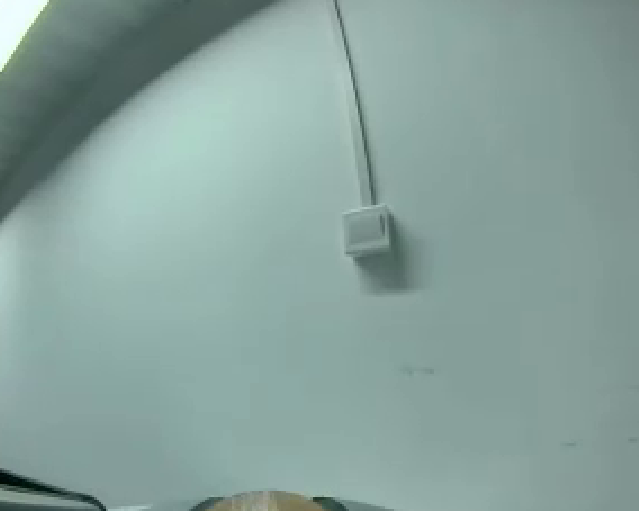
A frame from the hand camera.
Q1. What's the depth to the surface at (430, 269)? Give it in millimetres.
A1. Estimated at 541 mm.

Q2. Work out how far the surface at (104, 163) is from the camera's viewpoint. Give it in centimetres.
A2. 96.6 cm, roughly.

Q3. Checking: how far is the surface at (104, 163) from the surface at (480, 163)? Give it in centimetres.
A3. ~102.1 cm

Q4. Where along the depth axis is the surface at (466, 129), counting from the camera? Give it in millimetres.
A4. 563 mm, roughly.

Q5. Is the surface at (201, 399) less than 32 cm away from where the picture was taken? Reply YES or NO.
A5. NO

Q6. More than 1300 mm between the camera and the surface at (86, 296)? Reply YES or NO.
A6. NO

